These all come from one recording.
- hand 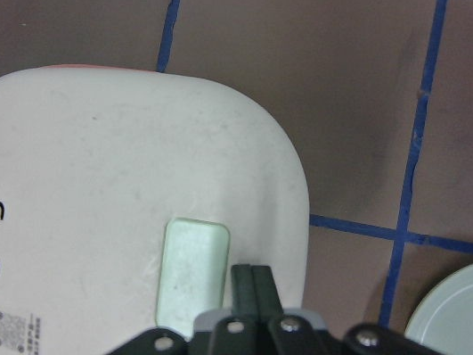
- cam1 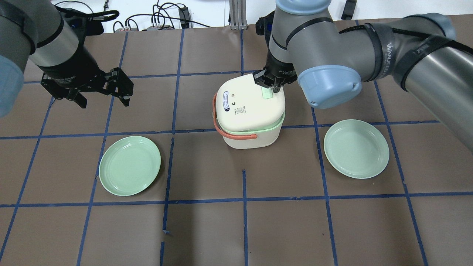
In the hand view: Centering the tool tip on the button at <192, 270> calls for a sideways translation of 0.025 meters to the left.
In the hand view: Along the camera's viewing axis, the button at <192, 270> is 0.193 meters out.
